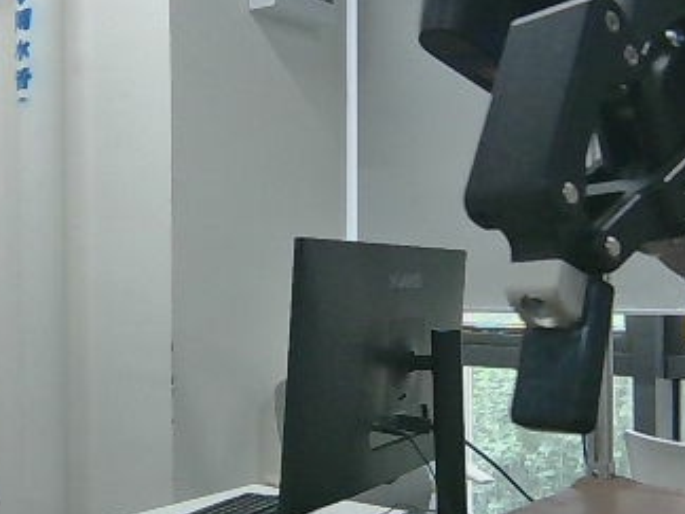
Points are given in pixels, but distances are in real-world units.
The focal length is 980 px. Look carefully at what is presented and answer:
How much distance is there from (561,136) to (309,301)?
0.902 meters

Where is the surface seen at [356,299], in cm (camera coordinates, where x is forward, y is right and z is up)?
(121.6, 1.7, -5.3)

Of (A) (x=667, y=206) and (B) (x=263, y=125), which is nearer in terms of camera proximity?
(A) (x=667, y=206)

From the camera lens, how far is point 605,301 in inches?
9.57

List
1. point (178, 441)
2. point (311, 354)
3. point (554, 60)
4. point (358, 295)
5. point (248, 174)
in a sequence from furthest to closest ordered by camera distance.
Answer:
point (248, 174)
point (178, 441)
point (358, 295)
point (311, 354)
point (554, 60)

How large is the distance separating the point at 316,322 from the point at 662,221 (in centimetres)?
89.3

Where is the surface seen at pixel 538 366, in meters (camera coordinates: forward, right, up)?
(0.250, 0.050, -0.028)

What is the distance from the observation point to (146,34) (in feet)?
8.238

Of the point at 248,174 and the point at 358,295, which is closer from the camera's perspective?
the point at 358,295

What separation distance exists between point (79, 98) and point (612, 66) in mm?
2552

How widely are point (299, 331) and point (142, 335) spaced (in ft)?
4.925

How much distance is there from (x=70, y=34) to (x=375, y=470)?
5.950 feet

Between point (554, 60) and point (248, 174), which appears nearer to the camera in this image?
point (554, 60)

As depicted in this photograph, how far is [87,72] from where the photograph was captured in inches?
103.48

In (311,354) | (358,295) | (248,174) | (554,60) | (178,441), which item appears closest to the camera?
(554,60)

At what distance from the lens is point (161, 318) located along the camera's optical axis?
2488mm

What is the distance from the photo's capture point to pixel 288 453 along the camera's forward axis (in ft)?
3.599

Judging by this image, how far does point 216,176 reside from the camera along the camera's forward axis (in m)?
2.600

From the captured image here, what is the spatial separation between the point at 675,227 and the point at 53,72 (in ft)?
8.411

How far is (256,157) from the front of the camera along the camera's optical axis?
272.5 centimetres

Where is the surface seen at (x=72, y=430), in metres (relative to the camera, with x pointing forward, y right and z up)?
(2.671, -0.738, -0.475)

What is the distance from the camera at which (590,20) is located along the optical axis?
23.6 cm

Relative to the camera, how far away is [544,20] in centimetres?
24.7
